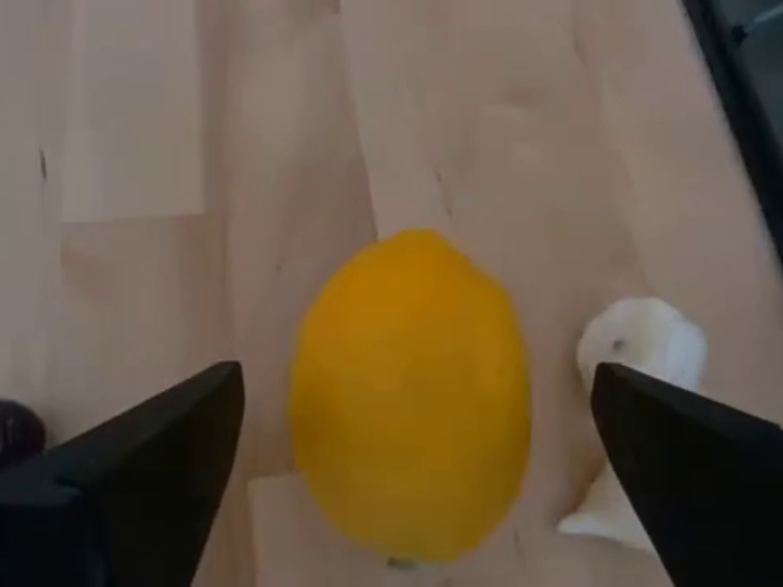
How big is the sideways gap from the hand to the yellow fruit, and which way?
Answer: 4 mm left.
